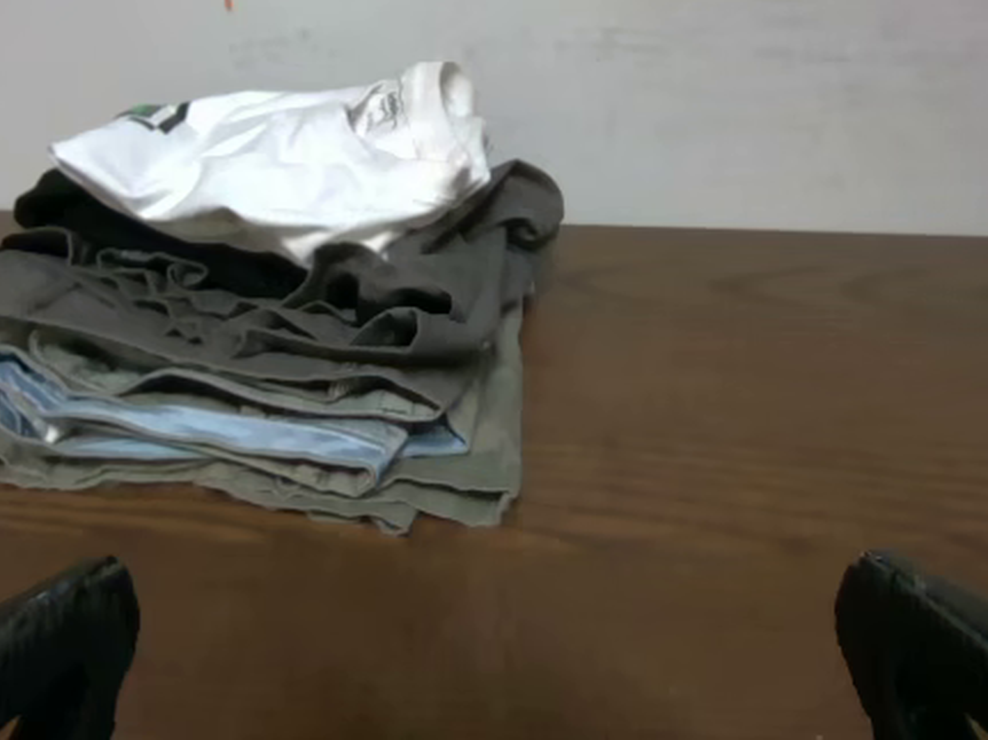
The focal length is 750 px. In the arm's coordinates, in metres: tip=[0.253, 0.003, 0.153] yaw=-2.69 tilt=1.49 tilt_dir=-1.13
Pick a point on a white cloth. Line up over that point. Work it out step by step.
White cloth: pixel (260, 170)
Spot straight below the gripper: below the image
Error right in the image ~ -0.113 m
Error up in the image ~ 0.295 m
Image right, in the arm's axes = (cos(yaw), sin(yaw)) = (cos(-2.69), sin(-2.69)) = (-0.900, -0.436)
Image up, in the arm's axes = (-sin(yaw), cos(yaw)) = (0.436, -0.900)
Move = error right * image right + error up * image up = -0.113 * (-0.900, -0.436) + 0.295 * (0.436, -0.900) = (0.230, -0.216) m
Goal = tip + move = (0.253, 0.003) + (0.230, -0.216) = (0.483, -0.213) m
Length of the move = sqrt(0.230**2 + (-0.216)**2) = 0.316 m
Lined up before moving (within 0.02 m)? 0.316 >= 0.02, so no
